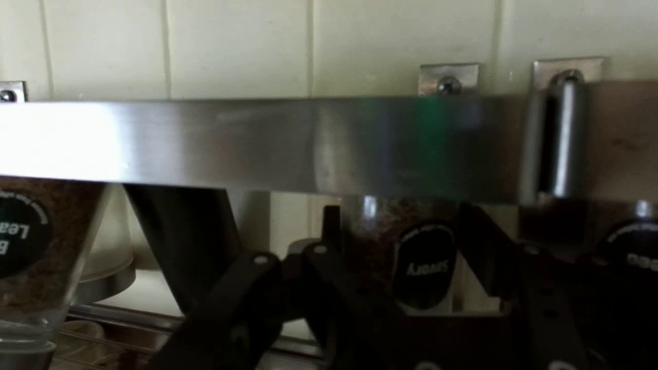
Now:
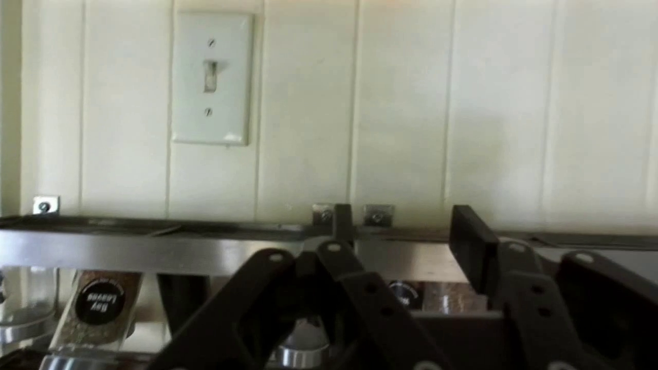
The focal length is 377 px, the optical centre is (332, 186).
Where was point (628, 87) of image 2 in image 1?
out of view
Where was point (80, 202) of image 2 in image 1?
[51, 88]
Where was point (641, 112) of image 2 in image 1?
out of view
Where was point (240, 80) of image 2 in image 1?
out of view
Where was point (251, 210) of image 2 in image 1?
[301, 88]
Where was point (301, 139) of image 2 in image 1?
out of view
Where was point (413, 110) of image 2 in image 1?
out of view
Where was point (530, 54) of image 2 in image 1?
out of view
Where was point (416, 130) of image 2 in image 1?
out of view
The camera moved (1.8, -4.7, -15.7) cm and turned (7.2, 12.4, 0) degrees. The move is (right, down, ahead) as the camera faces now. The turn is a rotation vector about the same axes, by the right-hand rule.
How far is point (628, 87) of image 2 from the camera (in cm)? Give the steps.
Same point in image 1: out of view, so can't triangulate
Depth by eye: about 32.8 cm
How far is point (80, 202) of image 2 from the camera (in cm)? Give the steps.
Same point in image 1: (51, 88)
Lens distortion: small
Corrected for the turn = (51, 88) rotated by (-7.2, -12.4, 0) degrees = (-92, 122)
Shift in x = -92 - 80 = -172 px
Pixels from centre = -92 - 332 = -424 px
Depth = (focal length * move right - pixels from centre * move ahead) / shift = (377 * 1.8 - (-424) * (-15.7)) / (-172) = (678.6 - 6656.8) / (-172) = -5978.2 / (-172) = 34.8 cm
